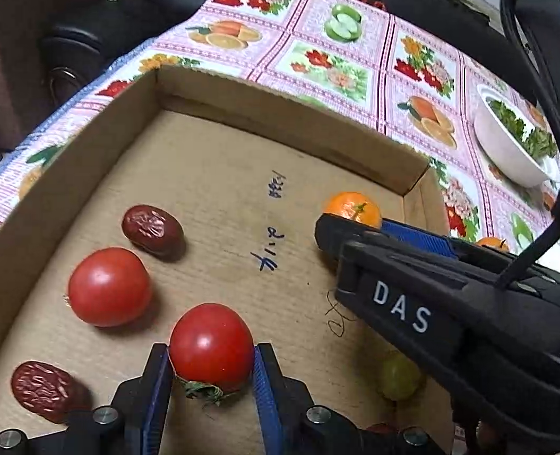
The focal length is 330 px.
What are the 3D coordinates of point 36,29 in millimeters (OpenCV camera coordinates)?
(-803, -770, 778)

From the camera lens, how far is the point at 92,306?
0.105 m

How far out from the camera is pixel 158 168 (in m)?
0.185

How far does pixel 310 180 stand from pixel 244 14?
28.5cm

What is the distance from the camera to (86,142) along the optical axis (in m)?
0.147

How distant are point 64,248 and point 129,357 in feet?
0.220

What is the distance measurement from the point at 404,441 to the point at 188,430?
8.5cm

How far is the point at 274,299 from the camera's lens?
0.154 m

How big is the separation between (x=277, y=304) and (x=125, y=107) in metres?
0.145

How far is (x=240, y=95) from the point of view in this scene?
20.7 centimetres

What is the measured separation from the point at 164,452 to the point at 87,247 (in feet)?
0.342

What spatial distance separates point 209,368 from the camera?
3.92 inches

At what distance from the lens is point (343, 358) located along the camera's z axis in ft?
0.480

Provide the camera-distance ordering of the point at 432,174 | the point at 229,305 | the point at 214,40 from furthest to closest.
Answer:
the point at 214,40 → the point at 432,174 → the point at 229,305

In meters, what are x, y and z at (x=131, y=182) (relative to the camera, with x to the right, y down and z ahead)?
(-0.083, -0.028, 0.173)

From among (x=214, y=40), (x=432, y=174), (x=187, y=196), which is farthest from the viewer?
(x=214, y=40)

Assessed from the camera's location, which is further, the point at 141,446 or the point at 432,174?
the point at 432,174

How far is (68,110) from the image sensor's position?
8.05 inches

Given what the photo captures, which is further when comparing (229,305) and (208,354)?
(229,305)

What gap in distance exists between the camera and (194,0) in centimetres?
110.4

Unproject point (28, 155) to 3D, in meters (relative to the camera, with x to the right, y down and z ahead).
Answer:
(-0.162, -0.055, 0.168)

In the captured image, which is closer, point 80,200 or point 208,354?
point 208,354

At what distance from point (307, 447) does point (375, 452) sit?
1.8 centimetres
